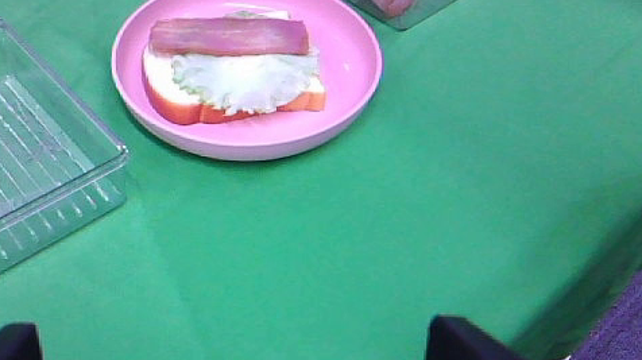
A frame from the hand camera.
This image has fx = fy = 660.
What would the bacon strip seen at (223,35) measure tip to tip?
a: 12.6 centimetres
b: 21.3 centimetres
a: 12.6 centimetres
